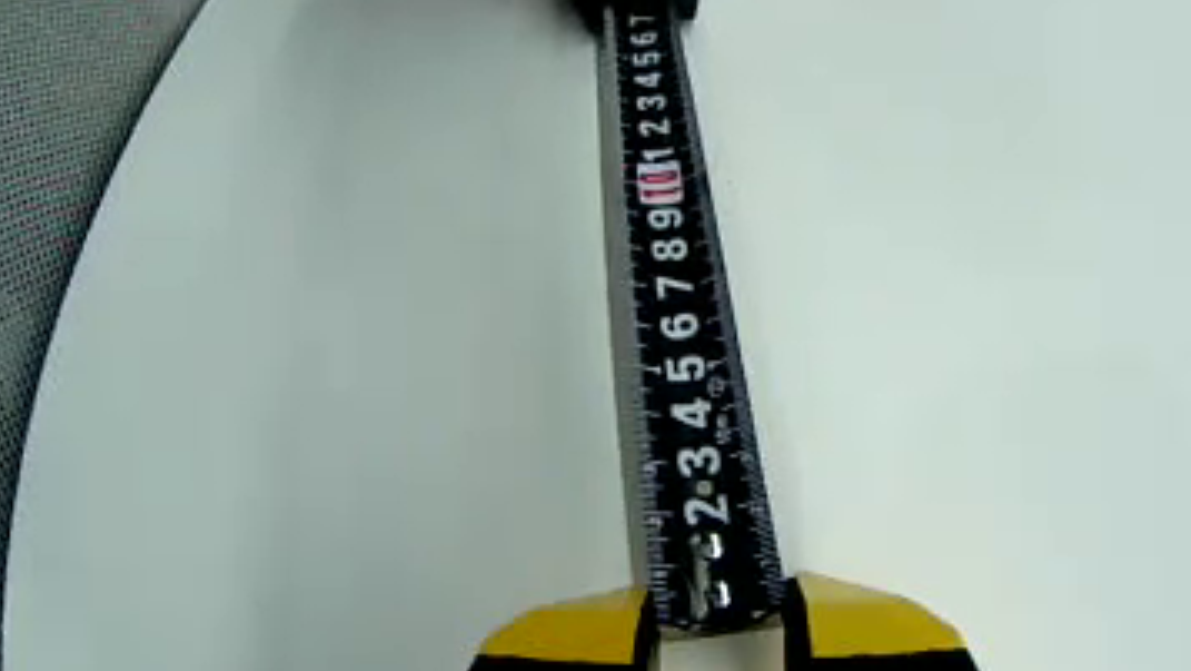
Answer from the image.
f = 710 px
The distance between the lens and the tape measure is 0.13 meters.
